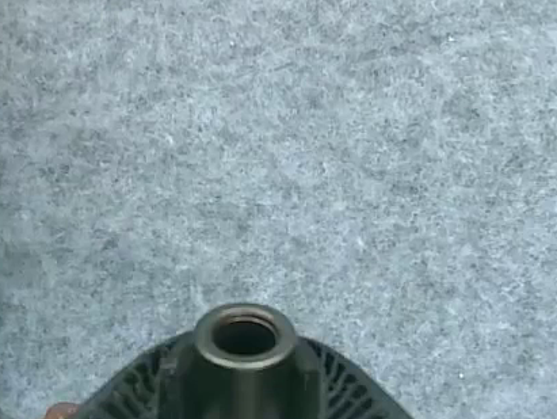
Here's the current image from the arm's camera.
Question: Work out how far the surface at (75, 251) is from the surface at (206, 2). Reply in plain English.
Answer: 83 millimetres or so.

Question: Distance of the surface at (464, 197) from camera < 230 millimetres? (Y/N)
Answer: Y

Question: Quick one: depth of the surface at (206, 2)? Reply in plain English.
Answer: About 188 millimetres.

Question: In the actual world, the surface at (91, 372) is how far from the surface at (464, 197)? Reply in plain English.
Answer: Straight line: 114 millimetres.

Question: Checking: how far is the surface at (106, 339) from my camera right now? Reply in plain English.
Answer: About 172 millimetres from the camera.

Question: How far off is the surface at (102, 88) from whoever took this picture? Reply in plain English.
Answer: Its depth is about 186 millimetres.

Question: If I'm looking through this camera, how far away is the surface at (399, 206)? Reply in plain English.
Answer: Its depth is about 169 millimetres.

